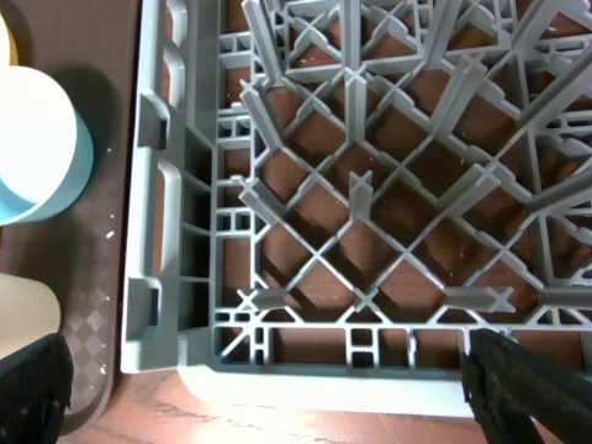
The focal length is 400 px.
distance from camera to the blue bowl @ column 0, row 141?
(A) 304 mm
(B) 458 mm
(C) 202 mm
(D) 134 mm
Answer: A
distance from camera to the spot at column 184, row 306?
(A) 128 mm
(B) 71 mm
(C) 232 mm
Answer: C
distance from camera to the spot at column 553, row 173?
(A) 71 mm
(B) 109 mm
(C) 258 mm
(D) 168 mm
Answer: C
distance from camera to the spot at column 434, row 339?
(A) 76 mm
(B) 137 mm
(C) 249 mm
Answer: C
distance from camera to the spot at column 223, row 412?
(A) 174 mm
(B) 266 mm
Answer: B
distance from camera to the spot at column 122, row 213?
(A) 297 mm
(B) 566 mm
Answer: A
